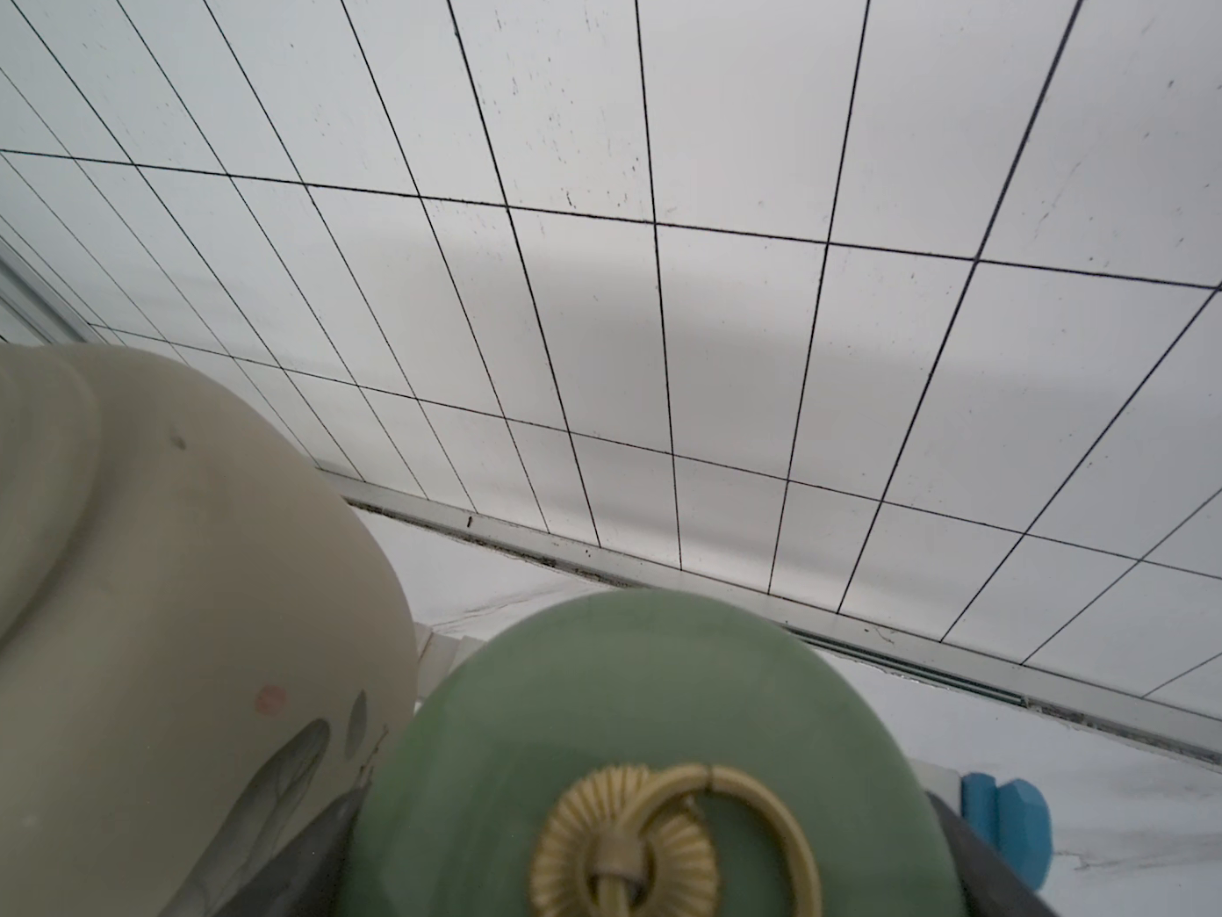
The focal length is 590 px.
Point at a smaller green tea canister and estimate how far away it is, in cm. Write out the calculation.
Pixel: (551, 693)
Endpoints: (363, 802), (930, 802)
Apparent size = 930 - 363 = 567 px
Physical size ≈ 7.3 cm
Distance from the camera = focal length × physical size / apparent size = 590 × 7.3 / 567 = 7.6 cm
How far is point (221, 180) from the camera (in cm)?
34.9
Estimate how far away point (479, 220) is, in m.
0.304
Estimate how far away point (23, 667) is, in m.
0.080
